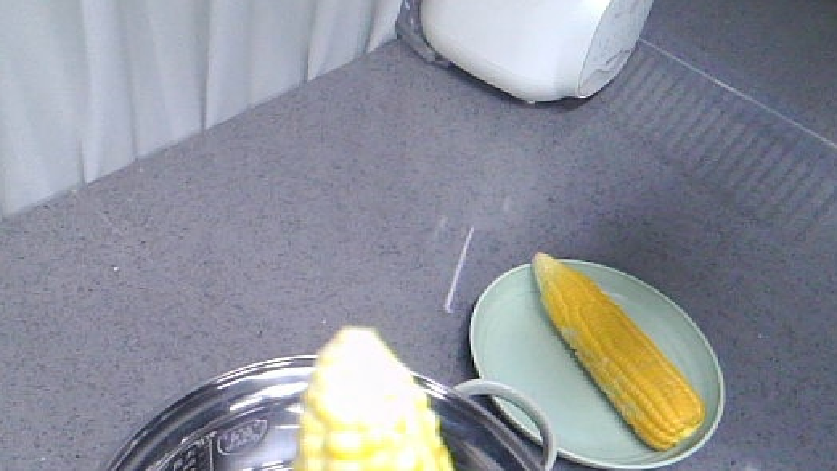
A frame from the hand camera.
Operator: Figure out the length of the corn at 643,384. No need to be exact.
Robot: 0.18 meters
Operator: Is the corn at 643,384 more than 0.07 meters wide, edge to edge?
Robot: No
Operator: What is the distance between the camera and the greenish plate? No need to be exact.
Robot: 0.62 meters
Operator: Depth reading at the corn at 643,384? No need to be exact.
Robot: 0.57 meters
